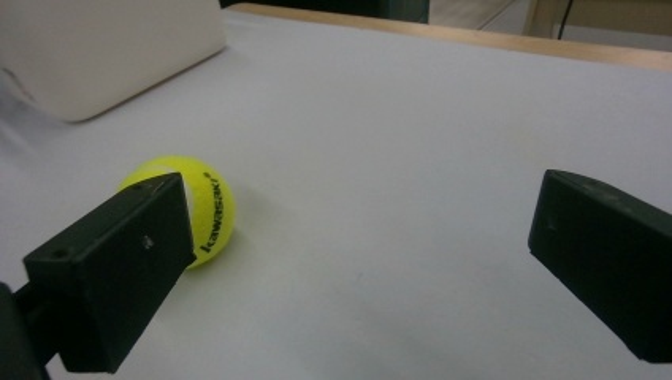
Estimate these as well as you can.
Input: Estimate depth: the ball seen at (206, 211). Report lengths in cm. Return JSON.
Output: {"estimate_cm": 18.4}
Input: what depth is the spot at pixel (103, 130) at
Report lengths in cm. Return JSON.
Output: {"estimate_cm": 35.8}
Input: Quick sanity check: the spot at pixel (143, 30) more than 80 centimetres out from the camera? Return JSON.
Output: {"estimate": false}
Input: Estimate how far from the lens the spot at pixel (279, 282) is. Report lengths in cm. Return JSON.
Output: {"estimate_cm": 19.9}
